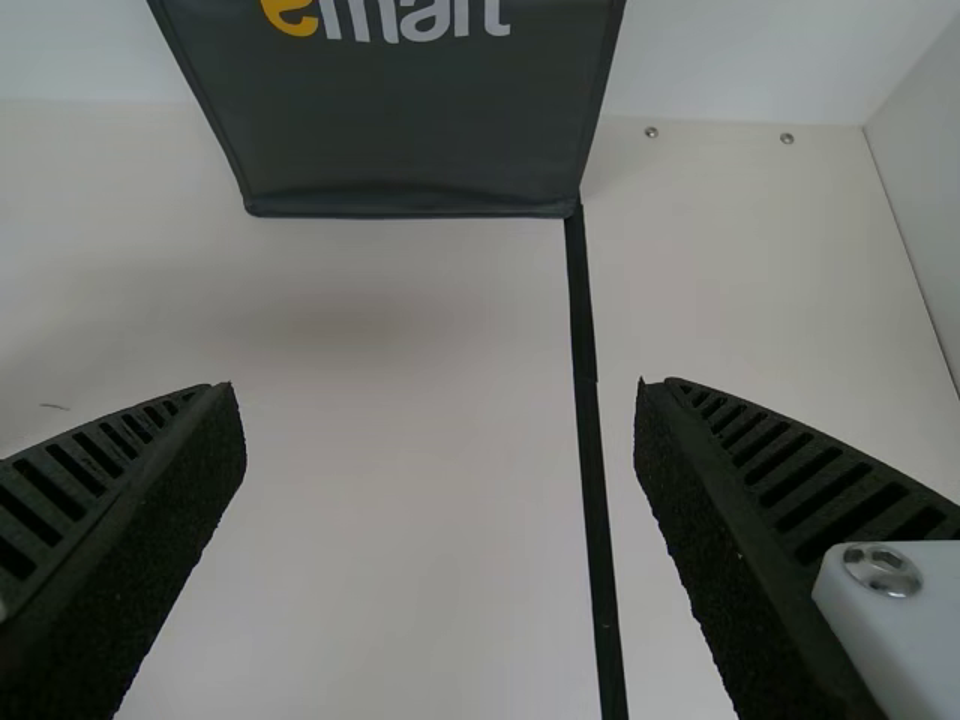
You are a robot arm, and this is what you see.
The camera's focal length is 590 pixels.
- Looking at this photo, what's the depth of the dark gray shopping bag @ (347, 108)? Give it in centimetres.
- Maybe 41.5 centimeters.
